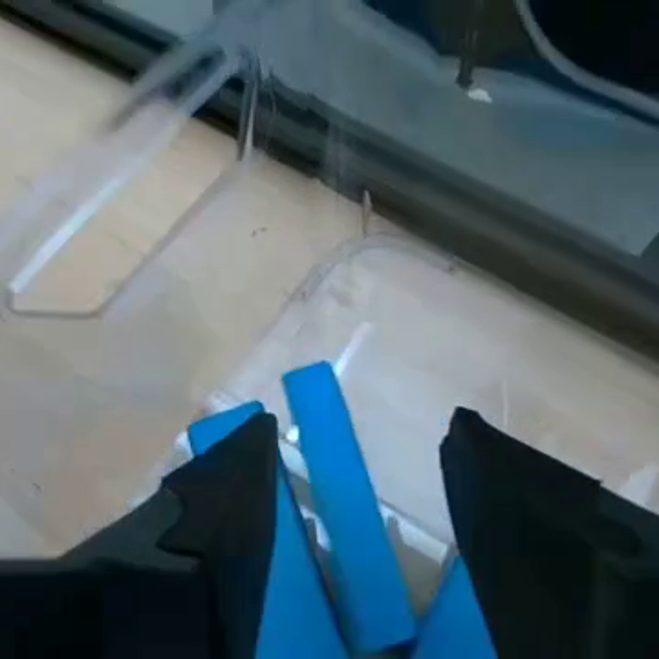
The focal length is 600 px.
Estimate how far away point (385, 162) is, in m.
0.215
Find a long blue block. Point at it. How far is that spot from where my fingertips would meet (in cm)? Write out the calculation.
Where the fingertips would meet: pixel (370, 433), depth ≈ 10.9 cm
Long blue block: pixel (378, 623), depth ≈ 14.7 cm
Ahead = object depth − fingertip depth = 14.7 − 10.9 = 3.8 cm
Right of the fingertips ≈ 0.6 cm
Down from the fingertips ≈ 5.4 cm
Straight-line distance = √(ahead² + right² + down²) = √(3.8² + 0.6² + 5.4²) = 6.6 cm
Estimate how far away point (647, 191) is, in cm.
20.5
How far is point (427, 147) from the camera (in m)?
0.214
